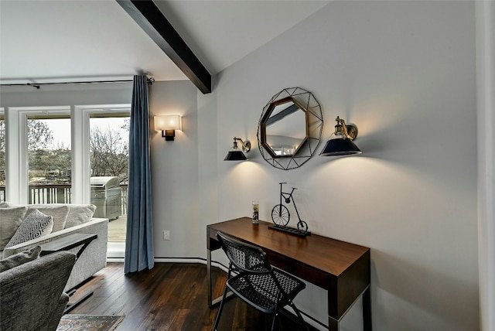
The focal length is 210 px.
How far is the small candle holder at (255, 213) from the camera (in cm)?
200.8
